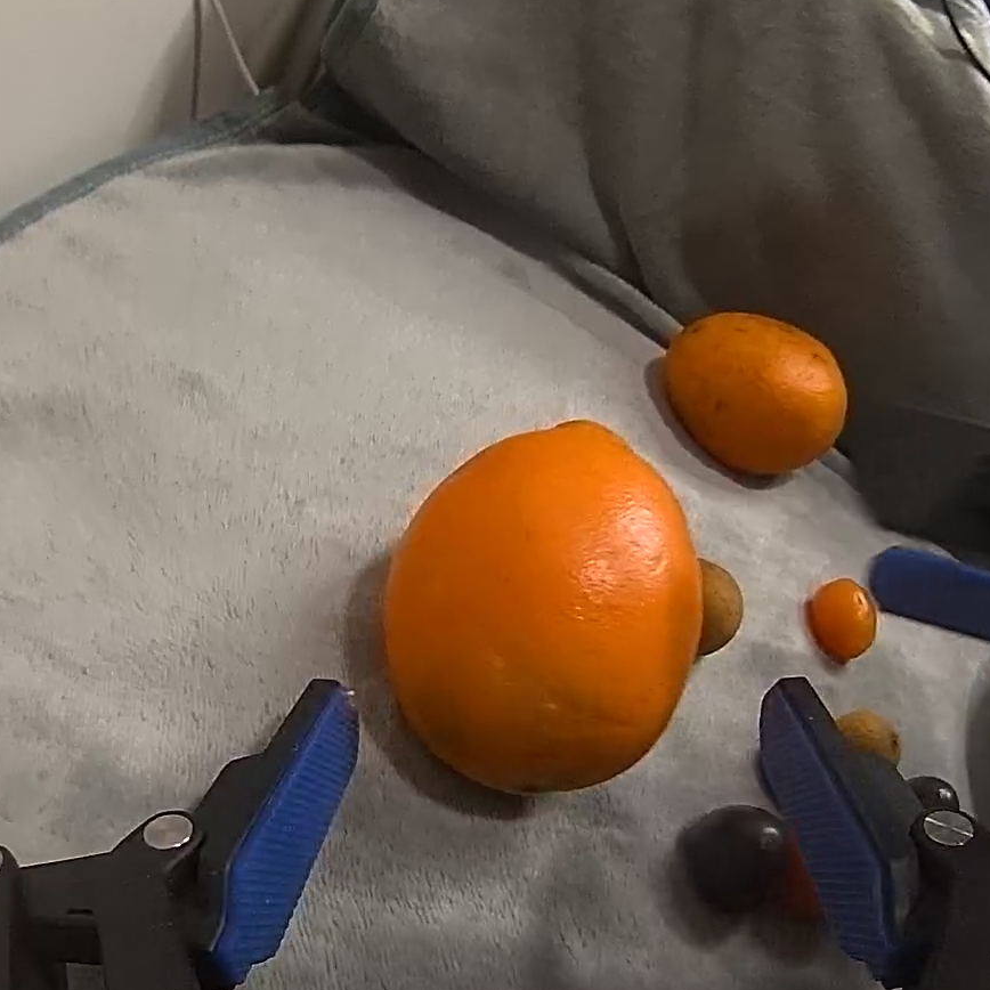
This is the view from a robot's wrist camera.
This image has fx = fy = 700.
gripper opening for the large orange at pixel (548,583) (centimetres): 6.0
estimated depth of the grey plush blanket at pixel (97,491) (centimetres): 13.0
